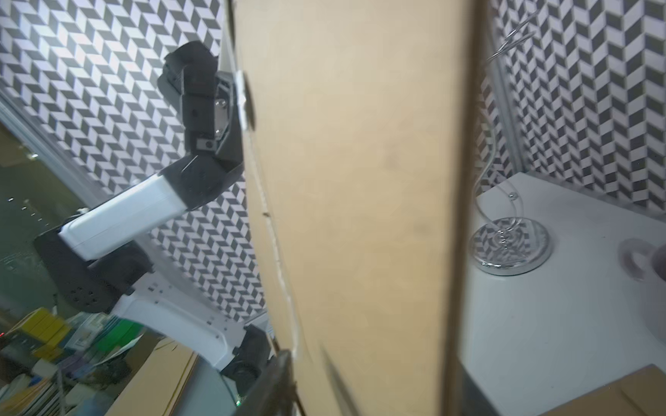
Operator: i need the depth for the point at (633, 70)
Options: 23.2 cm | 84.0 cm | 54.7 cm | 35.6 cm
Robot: 35.6 cm
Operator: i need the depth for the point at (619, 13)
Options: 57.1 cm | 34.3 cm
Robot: 34.3 cm
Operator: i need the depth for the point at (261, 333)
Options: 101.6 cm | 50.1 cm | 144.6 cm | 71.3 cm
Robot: 50.1 cm
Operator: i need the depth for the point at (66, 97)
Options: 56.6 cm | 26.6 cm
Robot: 56.6 cm
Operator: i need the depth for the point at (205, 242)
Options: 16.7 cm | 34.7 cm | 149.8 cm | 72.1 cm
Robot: 72.1 cm
